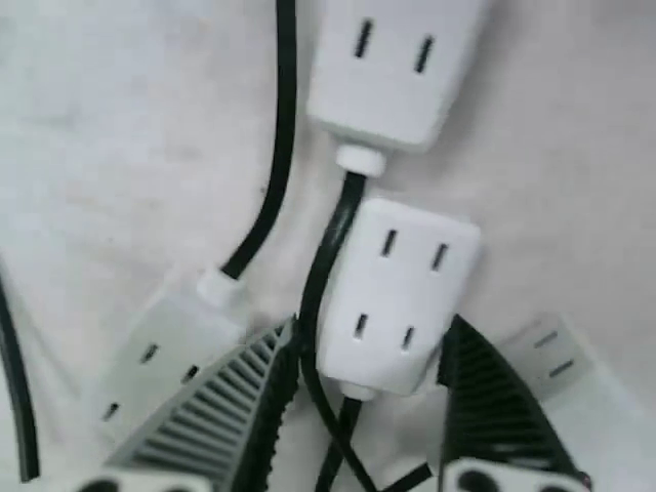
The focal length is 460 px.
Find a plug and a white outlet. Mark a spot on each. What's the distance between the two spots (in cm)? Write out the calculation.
Plug: at (408, 260), depth ≈ 10.2 cm
White outlet: at (182, 330), depth ≈ 11.5 cm
Difference in the image plane ≈ 5.7 cm
Depth difference = 11.5 - 10.2 = 1.3 cm
Total distance = sqrt(difference in the image plane^2 + depth difference^2) = sqrt(5.7^2 + 1.3^2) = 5.8 cm
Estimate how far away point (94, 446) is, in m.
0.160
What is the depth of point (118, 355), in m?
0.120
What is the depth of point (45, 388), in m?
0.153
